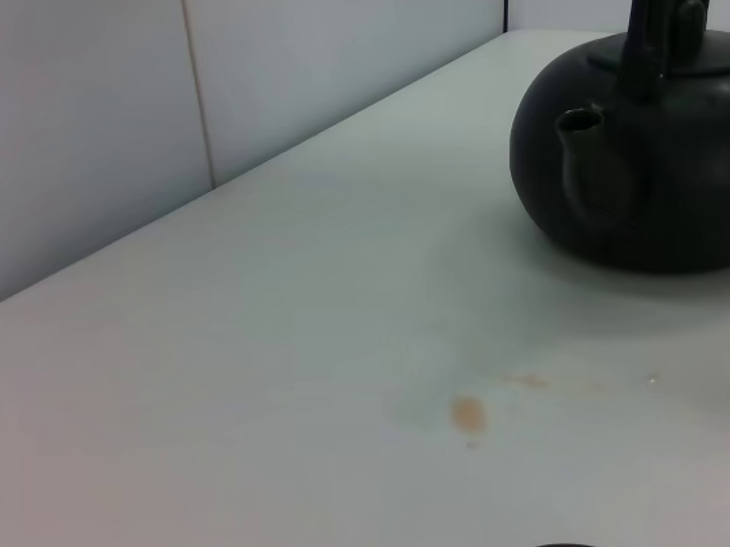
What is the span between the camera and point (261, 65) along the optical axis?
0.500 metres

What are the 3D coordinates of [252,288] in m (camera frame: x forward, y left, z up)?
(0.377, 0.052, -0.007)

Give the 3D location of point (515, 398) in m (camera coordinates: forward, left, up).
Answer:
(0.292, -0.054, -0.045)

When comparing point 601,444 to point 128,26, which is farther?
point 128,26

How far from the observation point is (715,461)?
25.7cm

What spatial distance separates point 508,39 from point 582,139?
495mm

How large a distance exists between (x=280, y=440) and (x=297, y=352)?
52 mm

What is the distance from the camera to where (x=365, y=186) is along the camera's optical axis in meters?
0.472

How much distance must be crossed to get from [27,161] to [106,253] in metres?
0.059

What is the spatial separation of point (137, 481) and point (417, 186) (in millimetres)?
252

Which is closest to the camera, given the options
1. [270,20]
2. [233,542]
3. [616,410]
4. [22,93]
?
[233,542]

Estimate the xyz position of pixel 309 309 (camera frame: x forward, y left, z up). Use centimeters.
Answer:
(35.6, 2.4, -1.6)

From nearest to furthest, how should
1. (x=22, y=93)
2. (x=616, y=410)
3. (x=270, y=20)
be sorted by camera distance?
(x=616, y=410) < (x=22, y=93) < (x=270, y=20)

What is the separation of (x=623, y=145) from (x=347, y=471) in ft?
0.540

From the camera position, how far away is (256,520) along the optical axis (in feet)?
0.823

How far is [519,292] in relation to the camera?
35.5cm

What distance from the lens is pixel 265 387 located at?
30.9 centimetres

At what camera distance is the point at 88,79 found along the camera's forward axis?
15.72 inches

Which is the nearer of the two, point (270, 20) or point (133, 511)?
point (133, 511)

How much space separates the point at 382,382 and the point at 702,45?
19.3 cm

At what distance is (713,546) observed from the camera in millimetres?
229

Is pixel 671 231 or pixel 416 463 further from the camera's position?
pixel 671 231

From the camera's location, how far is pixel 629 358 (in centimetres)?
30.7
